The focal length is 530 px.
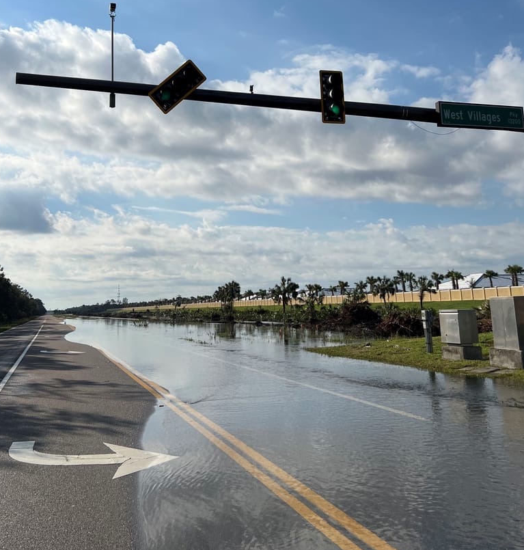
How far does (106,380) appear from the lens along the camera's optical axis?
45.0 ft

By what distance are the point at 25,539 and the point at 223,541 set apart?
1496 millimetres

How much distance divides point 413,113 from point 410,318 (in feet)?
65.3

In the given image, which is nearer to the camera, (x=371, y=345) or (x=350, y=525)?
(x=350, y=525)

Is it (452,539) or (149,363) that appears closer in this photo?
(452,539)

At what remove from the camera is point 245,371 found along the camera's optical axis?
15.2 meters

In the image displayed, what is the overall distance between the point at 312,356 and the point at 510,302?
8.36m

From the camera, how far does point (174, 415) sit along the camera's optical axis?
28.7ft

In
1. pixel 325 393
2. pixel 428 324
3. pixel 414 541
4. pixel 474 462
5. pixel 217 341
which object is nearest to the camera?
pixel 414 541

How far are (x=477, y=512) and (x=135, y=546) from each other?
2.69 m

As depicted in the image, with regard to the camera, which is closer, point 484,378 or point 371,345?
point 484,378

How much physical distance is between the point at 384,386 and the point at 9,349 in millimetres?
21056

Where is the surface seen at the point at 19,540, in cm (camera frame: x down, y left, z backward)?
(198, 181, -393)

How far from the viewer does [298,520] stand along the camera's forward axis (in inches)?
164

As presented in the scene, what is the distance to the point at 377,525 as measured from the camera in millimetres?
4041

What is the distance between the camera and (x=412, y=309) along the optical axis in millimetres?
33585

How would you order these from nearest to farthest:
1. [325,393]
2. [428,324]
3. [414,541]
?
[414,541]
[325,393]
[428,324]

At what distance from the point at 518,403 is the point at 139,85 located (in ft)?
30.8

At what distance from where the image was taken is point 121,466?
5.82 meters

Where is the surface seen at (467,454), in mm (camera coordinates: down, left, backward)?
(2024, -2315, -5884)

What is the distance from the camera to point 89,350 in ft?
81.1

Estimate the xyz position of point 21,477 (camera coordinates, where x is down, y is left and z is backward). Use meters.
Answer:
(2.12, 2.52, -5.50)

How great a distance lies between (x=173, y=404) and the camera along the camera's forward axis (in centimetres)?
986
